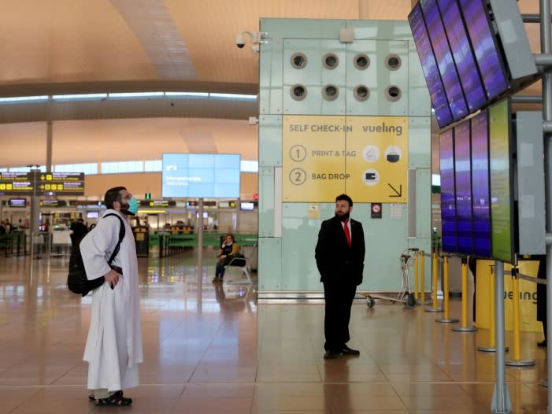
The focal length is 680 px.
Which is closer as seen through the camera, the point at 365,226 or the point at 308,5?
the point at 365,226

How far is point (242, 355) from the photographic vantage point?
674cm

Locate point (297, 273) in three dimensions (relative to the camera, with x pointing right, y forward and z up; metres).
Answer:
(0.37, 11.62, -1.14)

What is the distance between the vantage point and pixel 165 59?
24.0 meters

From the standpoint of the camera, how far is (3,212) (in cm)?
3821

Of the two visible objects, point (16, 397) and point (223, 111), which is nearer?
point (16, 397)

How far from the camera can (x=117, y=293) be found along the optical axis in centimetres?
493

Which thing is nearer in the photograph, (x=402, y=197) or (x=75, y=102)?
(x=402, y=197)

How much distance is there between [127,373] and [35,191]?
25.2m

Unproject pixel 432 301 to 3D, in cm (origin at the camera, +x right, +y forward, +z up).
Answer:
(254, 1093, -152)

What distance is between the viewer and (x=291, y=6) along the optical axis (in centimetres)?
1895

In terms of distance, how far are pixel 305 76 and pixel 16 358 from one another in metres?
7.11

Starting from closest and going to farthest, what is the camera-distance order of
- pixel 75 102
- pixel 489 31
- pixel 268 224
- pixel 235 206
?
1. pixel 489 31
2. pixel 268 224
3. pixel 75 102
4. pixel 235 206

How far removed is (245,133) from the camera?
122ft

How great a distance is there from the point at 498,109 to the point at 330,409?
7.61ft

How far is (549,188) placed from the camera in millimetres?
3911

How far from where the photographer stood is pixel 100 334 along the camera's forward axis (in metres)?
4.86

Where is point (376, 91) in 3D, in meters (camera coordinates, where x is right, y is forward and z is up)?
(1.76, 11.80, 2.02)

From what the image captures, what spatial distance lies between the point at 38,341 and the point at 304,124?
596cm

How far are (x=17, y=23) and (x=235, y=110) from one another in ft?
35.1

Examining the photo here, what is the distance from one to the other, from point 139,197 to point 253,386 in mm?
44357

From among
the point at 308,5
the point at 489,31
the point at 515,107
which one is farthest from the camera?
the point at 308,5

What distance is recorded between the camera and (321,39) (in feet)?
38.9
